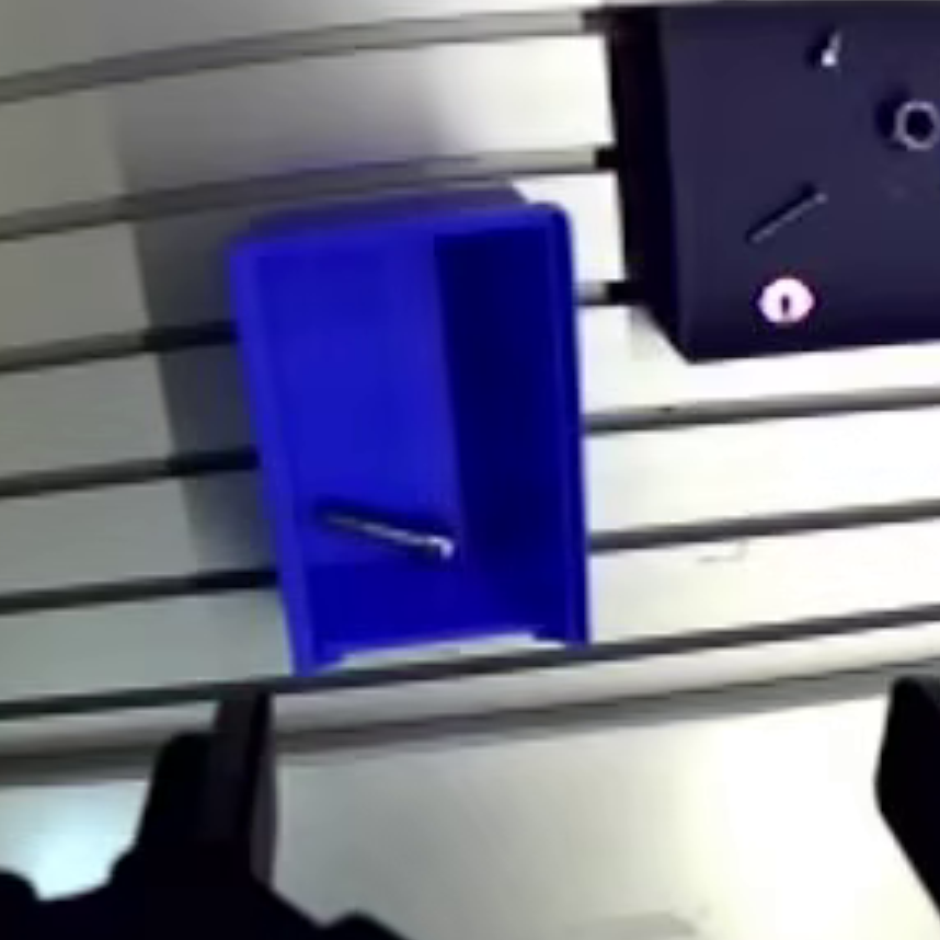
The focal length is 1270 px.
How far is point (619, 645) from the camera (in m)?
0.518
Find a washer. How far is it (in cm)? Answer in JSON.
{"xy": [787, 297], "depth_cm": 43.8}
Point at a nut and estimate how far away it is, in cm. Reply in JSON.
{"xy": [912, 126], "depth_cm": 40.7}
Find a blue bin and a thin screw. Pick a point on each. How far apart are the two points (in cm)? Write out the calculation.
Blue bin: pixel (405, 369), depth ≈ 45.4 cm
Thin screw: pixel (797, 208), depth ≈ 41.9 cm
Difference across the image ≈ 15.1 cm
Depth difference = 45.4 - 41.9 = 3.5 cm
Total distance = √(difference across the image² + depth difference²) = √(15.1² + 3.5²) = 15.5 cm
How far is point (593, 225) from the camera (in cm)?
43.3
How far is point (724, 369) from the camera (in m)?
0.458
